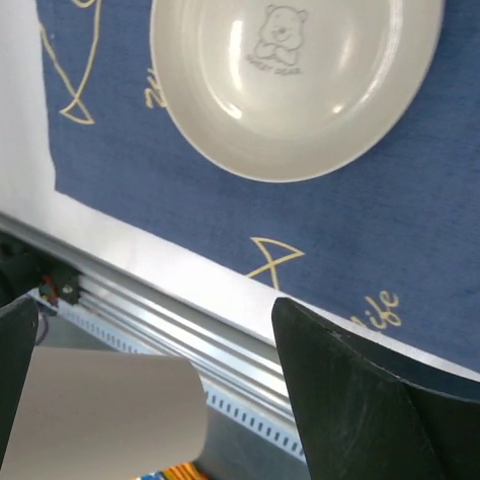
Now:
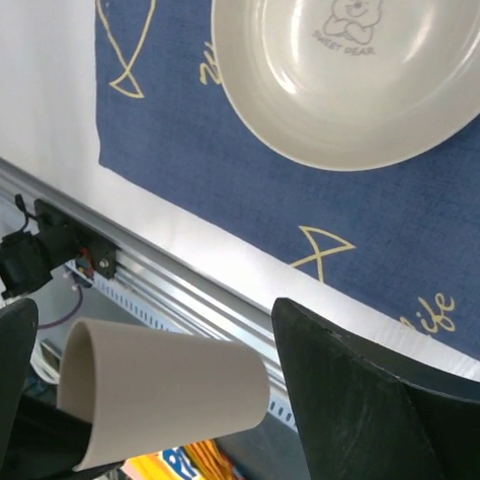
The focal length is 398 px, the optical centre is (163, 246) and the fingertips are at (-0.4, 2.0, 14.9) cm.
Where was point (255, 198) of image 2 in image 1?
[208, 214]
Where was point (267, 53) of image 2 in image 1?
[206, 75]
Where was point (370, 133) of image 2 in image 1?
[305, 145]
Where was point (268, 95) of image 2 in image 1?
[210, 115]
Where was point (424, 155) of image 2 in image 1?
[355, 163]
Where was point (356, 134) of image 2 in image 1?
[293, 147]
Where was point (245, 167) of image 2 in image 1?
[195, 184]
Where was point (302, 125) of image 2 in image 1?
[243, 141]
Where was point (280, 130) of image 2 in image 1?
[223, 147]
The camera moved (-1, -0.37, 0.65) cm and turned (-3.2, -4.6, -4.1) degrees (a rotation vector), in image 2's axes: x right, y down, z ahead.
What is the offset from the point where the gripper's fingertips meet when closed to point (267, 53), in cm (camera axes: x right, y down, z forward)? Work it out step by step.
Match in image 1: (206, 75)
Lens distortion: small, but there's too little parallax to triangulate reliably
Depth ≈ 30.7 cm
Right of the camera ≈ 8.1 cm
Down from the camera ≈ -15.1 cm
Offset = (right, down, depth) − fingertips = (8.1, -15.1, 30.7) − (-0.4, 2.0, 14.9) = (8.5, -17.1, 15.8) cm
If I closed now, would that point be between the fingertips? no
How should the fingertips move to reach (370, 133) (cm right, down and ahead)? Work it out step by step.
Match in image 1: (305, 145)
Lens distortion: small, but there's too little parallax to triangulate reliably
Depth ≈ 27.9 cm
Right of the camera = (x − centre x) × depth ÷ focal length = (370 − 163) × 27.9 ÷ 398 = 14.5 cm
Down from the camera = (y − centre y) × depth ÷ focal length = (133 − 246) × 27.9 ÷ 398 = -7.9 cm
Offset = (right, down, depth) − fingertips = (14.5, -7.9, 27.9) − (-0.4, 2.0, 14.9) = (14.9, -9.9, 13.0) cm
If I closed now, would that point be between the fingertips? no
